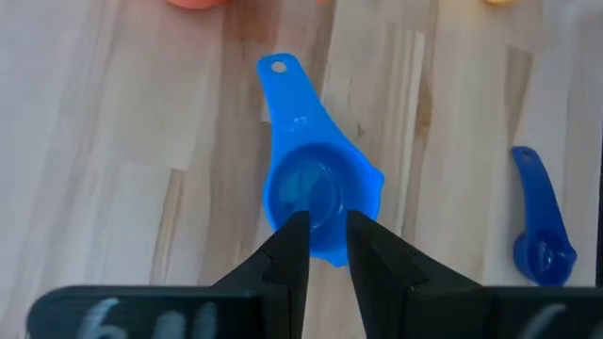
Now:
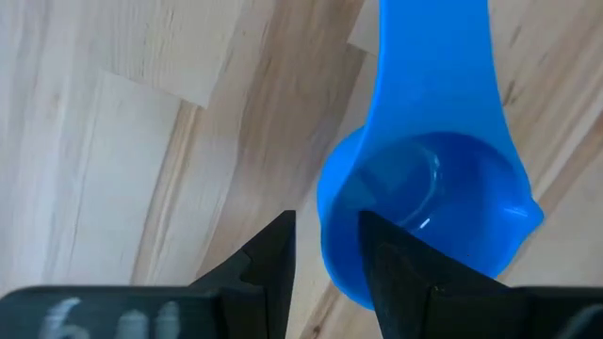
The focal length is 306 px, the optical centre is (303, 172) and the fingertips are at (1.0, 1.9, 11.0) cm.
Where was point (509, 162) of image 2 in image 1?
[352, 151]
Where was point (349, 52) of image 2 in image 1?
[263, 125]
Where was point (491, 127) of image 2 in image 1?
[334, 135]
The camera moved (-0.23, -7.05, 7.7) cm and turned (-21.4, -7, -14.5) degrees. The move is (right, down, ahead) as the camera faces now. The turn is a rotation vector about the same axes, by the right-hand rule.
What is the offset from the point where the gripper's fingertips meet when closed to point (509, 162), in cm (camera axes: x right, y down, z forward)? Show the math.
Match in image 1: (352, 151)
Lens distortion: small
Corrected for the turn = (352, 151) rotated by (21.4, 7, 14.5) degrees = (418, 46)
Disparity in y = 46 - 162 = -116 px
Pixels from centre = 46 - 172 = -126 px
Depth = (focal length * move down - pixels from centre * move ahead) / disparity = (306 * (-7.05) - (-126) * 7.7) / (-116) = (-2157.3 - (-970.2)) / (-116) = -1187.1 / (-116) = 10.2 cm
Right of the camera = (x - centre x) * depth / focal length = (509 - 303) * 10.2 / 306 = 6.9 cm
Down from the camera = (y - centre y) * depth / focal length = (162 - 172) * 10.2 / 306 = -0.3 cm
From the fingertips = (right, down, depth) - fingertips = (6.9, -0.3, 10.2) - (1.0, 1.9, 11.0) = (5.9, -2.2, -0.8) cm
Would closing now pinch that exact spot? no
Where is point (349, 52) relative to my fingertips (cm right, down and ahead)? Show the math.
Match in image 1: (263, 125)
Lens distortion: small
Corrected for the turn = (263, 125) rotated by (21.4, 7, 14.5) degrees = (328, -9)
Disparity in y = -9 - 52 = -61 px
Pixels from centre = -9 - 172 = -181 px
Depth = (focal length * move down - pixels from centre * move ahead) / disparity = (306 * (-7.05) - (-181) * 7.7) / (-61) = (-2157.3 - (-1393.7)) / (-61) = -763.6 / (-61) = 12.5 cm
Right of the camera = (x - centre x) * depth / focal length = (349 - 303) * 12.5 / 306 = 1.9 cm
Down from the camera = (y - centre y) * depth / focal length = (52 - 172) * 12.5 / 306 = -4.9 cm
From the fingertips = (right, down, depth) - fingertips = (1.9, -4.9, 12.5) - (1.0, 1.9, 11.0) = (0.9, -6.8, 1.5) cm
Would closing now pinch that exact spot? no
